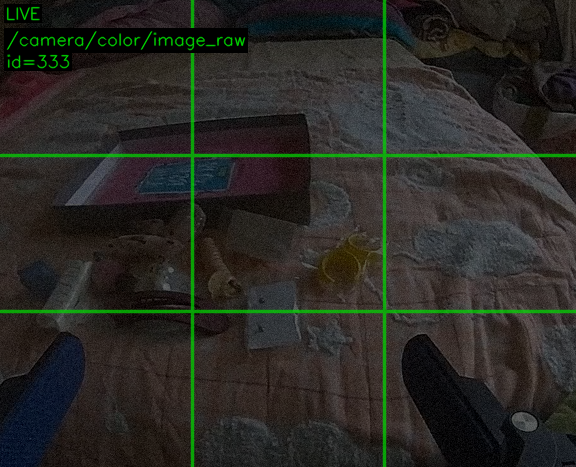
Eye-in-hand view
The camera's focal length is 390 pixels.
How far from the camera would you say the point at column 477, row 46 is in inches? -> 58.5 in
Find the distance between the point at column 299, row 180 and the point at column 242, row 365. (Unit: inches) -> 10.0 in
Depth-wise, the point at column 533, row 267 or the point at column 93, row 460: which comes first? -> the point at column 93, row 460
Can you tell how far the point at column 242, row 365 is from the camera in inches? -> 11.0 in
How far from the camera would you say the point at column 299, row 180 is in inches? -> 18.4 in
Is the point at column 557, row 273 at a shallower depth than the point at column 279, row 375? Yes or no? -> no
